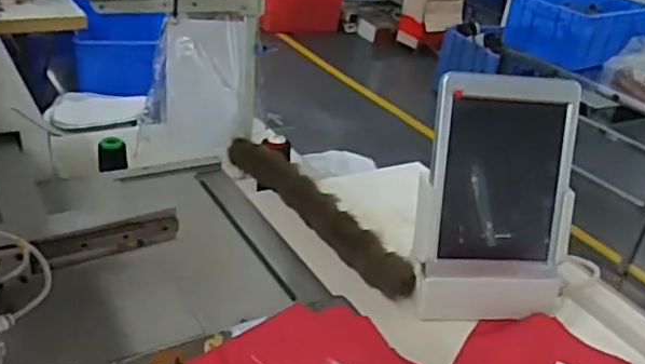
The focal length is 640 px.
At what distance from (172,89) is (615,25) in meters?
1.844

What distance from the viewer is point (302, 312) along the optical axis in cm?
63.1

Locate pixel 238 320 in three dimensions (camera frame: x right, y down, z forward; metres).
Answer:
(-0.083, 0.137, 0.632)

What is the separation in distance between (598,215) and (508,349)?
73.52 inches

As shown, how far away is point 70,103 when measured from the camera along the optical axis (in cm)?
165.4

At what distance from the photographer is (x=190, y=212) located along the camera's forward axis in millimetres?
785

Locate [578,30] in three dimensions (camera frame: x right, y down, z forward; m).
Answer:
(0.891, -0.523, 2.274)

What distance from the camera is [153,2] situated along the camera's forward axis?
97.2cm

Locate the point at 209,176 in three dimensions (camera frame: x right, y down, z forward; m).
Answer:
(-0.152, -0.007, 0.868)

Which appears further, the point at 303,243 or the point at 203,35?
the point at 203,35

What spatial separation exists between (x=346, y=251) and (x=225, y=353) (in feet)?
0.707

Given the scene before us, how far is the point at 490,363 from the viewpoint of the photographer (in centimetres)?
62.7

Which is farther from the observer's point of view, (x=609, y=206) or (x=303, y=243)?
(x=609, y=206)

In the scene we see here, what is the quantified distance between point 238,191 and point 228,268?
6.27 inches

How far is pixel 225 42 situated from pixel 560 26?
164.6cm

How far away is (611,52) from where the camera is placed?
237.7 centimetres

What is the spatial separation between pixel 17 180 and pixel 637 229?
6.881 feet

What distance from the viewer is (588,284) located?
73.4 cm

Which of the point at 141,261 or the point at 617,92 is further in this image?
the point at 617,92

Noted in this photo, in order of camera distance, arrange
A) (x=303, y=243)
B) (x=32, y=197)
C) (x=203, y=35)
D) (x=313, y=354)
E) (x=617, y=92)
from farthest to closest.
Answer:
(x=617, y=92) > (x=203, y=35) > (x=303, y=243) > (x=32, y=197) > (x=313, y=354)

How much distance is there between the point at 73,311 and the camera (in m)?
0.616

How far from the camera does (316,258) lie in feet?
2.407

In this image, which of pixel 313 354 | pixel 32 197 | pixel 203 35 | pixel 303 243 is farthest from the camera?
pixel 203 35
